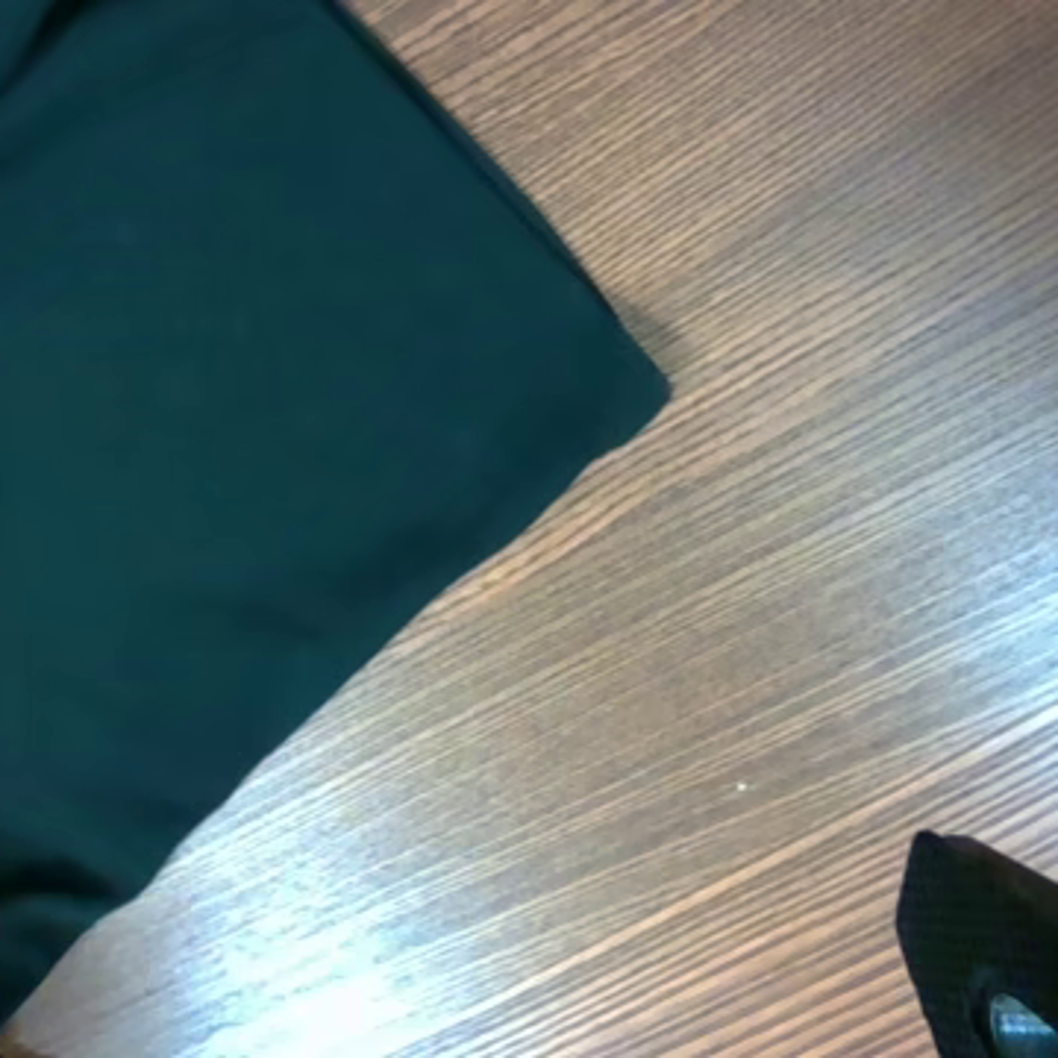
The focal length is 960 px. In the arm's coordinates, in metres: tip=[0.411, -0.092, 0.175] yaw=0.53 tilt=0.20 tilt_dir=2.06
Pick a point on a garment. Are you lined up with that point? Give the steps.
Garment: pixel (83, 354)
Going straight down, the gripper lands at: (462, 501)
Offset right in the picture: about -0.107 m
Offset up in the picture: about 0.042 m
Picture right, in the arm's axes = (cos(yaw), sin(yaw)) = (cos(0.53), sin(0.53)) = (0.863, 0.506)
Picture up, in the arm's axes = (-sin(yaw), cos(yaw)) = (-0.506, 0.863)
Move = offset right * picture right + offset up * picture up = -0.107 * (0.863, 0.506) + 0.042 * (-0.506, 0.863) = (-0.114, -0.018) m
New position = tip + move = (0.411, -0.092) + (-0.114, -0.018) = (0.297, -0.110) m
Distance to move = sqrt((-0.114)^2 + (-0.018)^2) = 0.115 m
Lined up (within 0.02 m)? 0.115 >= 0.02, so no
